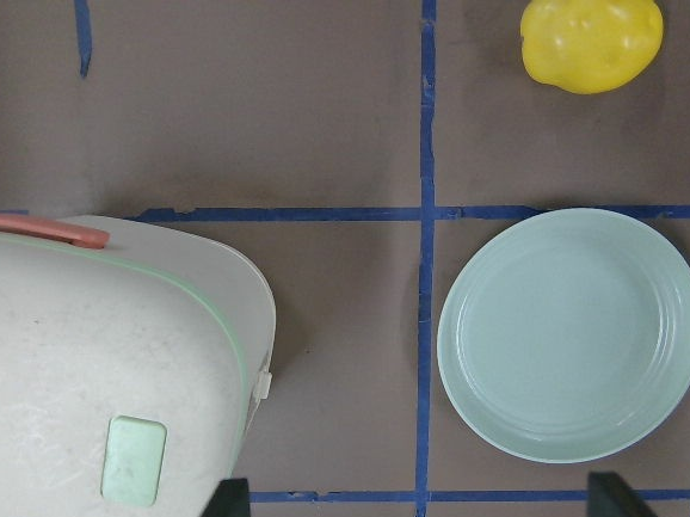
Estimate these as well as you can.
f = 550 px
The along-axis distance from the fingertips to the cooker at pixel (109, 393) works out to 9.3 cm.
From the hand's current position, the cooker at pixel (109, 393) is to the left.
